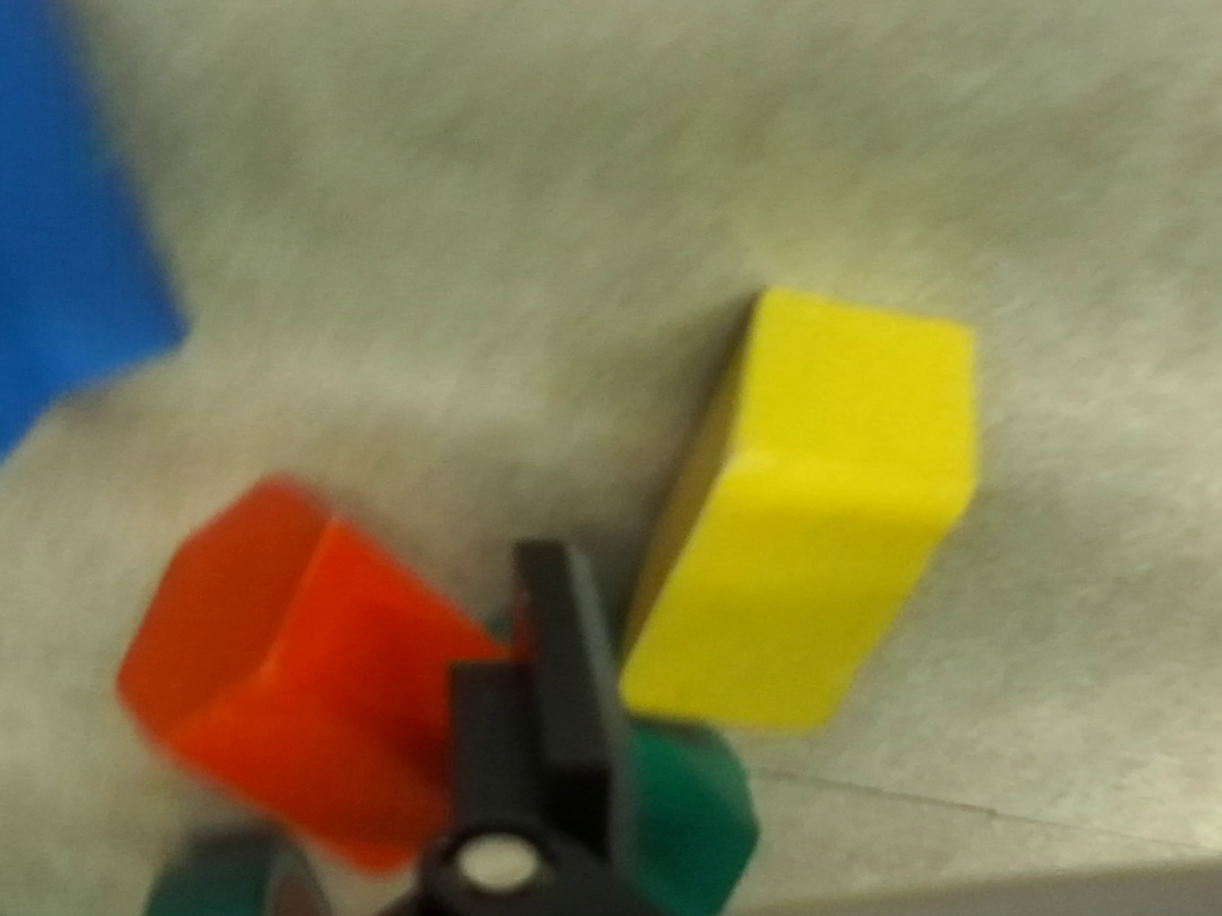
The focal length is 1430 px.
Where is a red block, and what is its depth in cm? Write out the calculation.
Location: (297, 642)
Edge pixels: (244, 798), (390, 556)
Apparent span = √((390 - 244)² + (798 - 556)²) = 283 px
Physical span ≈ 3.6 cm
Depth = focal length × physical span / apparent span = 1430 × 3.6 / 283 = 18.2 cm
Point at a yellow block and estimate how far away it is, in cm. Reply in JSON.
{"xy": [826, 474], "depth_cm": 15.2}
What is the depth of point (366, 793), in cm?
18.1
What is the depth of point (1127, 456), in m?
0.200
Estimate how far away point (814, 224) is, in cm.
17.0
